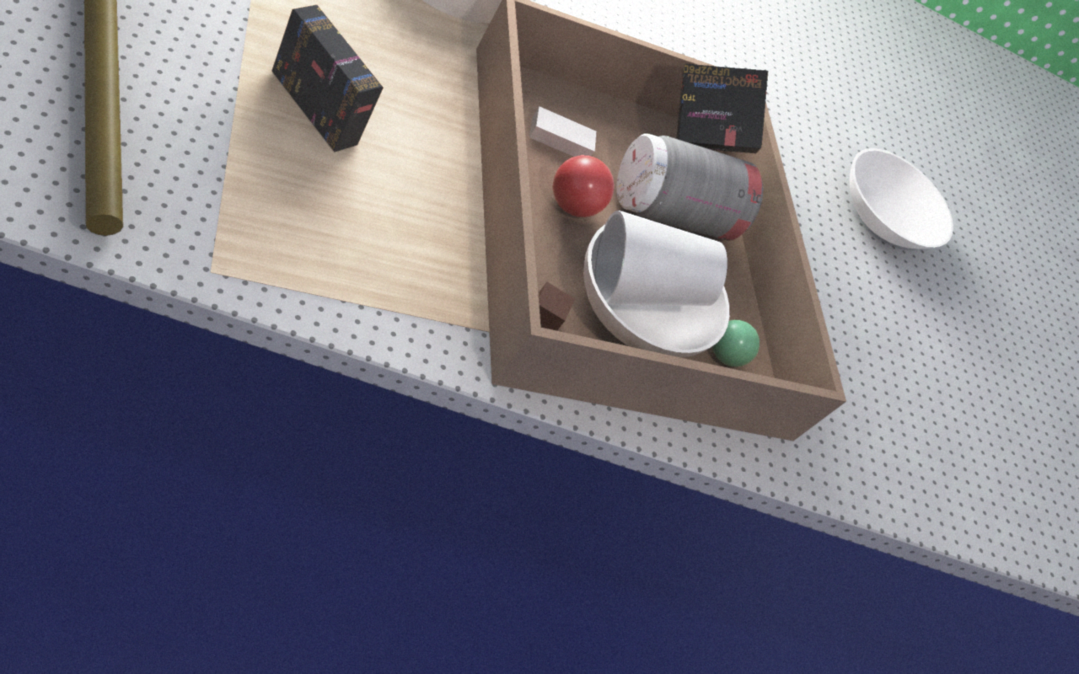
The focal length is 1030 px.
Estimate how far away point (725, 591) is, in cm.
158.9
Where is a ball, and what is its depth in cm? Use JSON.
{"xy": [738, 344], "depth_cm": 92.2}
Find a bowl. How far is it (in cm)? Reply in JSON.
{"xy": [899, 200], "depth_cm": 123.5}
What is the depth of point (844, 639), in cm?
164.1
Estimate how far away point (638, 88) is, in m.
1.097
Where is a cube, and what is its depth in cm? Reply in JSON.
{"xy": [553, 307], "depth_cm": 85.8}
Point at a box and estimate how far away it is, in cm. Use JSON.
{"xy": [722, 108], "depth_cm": 99.8}
